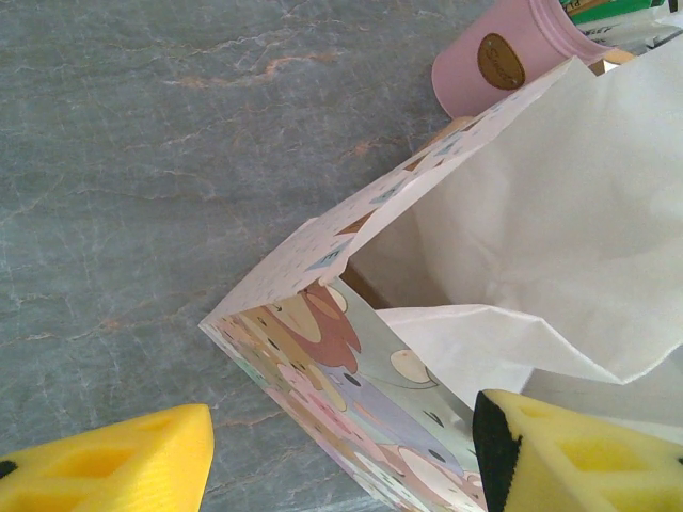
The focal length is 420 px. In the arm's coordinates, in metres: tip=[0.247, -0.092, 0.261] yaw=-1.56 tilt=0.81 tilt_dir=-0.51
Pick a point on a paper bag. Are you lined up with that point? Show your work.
Paper bag: pixel (413, 335)
Where the gripper would land if lowered straight down: (190, 371)
Offset right in the image ≈ 0.015 m
Offset up in the image ≈ 0.017 m
Image right, in the arm's axes = (cos(yaw), sin(yaw)) = (cos(-1.56), sin(-1.56)) = (0.011, -1.000)
Image up, in the arm's axes = (-sin(yaw), cos(yaw)) = (1.000, 0.011)
Move = offset right × image right + offset up × image up = 0.015 × (0.011, -1.000) + 0.017 × (1.000, 0.011) = (0.017, -0.015) m
Goal = tip + move = (0.247, -0.092) + (0.017, -0.015) = (0.264, -0.107) m
Length of the move = √(0.017² + (-0.015)²) = 0.023 m
Lined up (within 0.02 m)? 0.023 ≥ 0.02, so no
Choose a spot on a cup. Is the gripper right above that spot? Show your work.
Cup: pixel (520, 37)
Where the gripper would land if lowered straight down: (190, 371)
Offset right in the image ≈ 0.246 m
Offset up in the image ≈ 0.286 m
Image right, in the arm's axes = (cos(yaw), sin(yaw)) = (cos(-1.56), sin(-1.56)) = (0.011, -1.000)
Image up, in the arm's axes = (-sin(yaw), cos(yaw)) = (1.000, 0.011)
Move = offset right × image right + offset up × image up = 0.246 × (0.011, -1.000) + 0.286 × (1.000, 0.011) = (0.289, -0.243) m
Goal = tip + move = (0.247, -0.092) + (0.289, -0.243) = (0.536, -0.335) m
Length of the move = √(0.289² + (-0.243)²) = 0.378 m
Lined up (within 0.02 m)? 0.378 ≥ 0.02, so no
